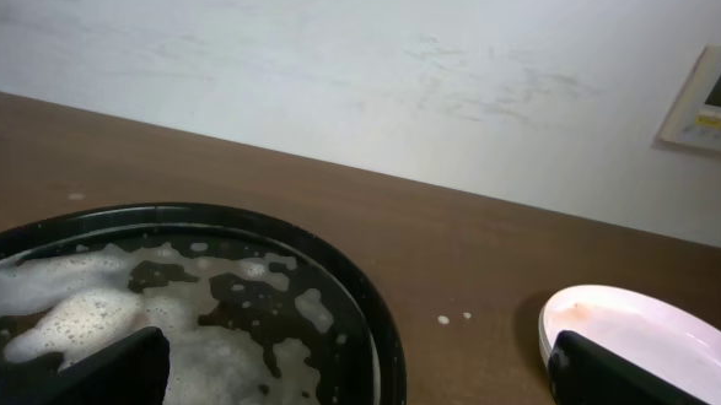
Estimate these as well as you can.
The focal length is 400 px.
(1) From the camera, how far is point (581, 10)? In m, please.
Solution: ~0.508 m.
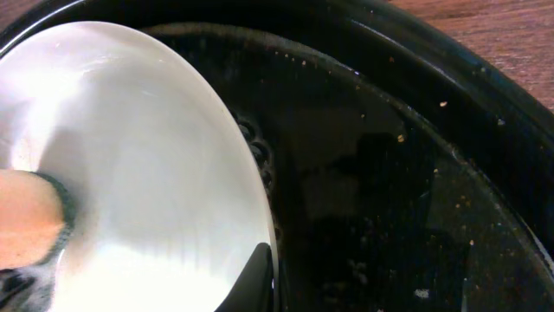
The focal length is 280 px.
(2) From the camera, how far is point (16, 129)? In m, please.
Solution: ~0.148 m.
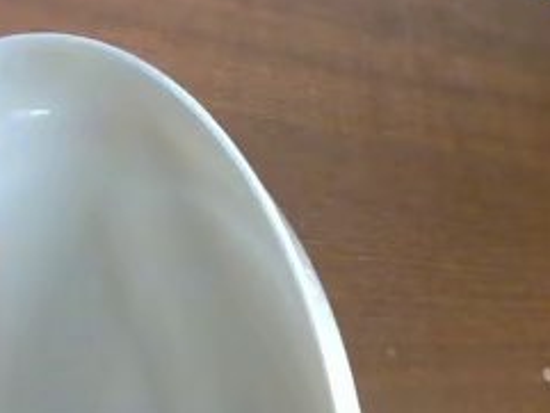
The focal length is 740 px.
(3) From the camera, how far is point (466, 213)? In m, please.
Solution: ~0.437 m.
